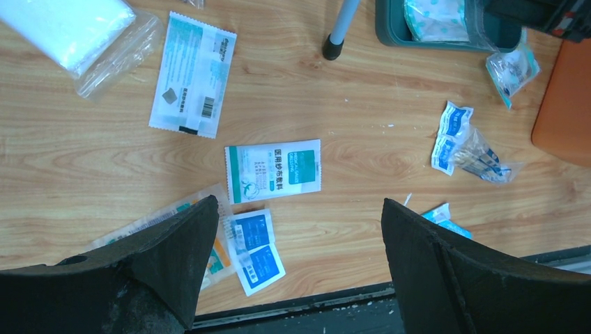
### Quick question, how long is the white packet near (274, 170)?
103 mm

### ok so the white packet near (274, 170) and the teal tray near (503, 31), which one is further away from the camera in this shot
the teal tray

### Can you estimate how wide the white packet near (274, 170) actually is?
57 mm

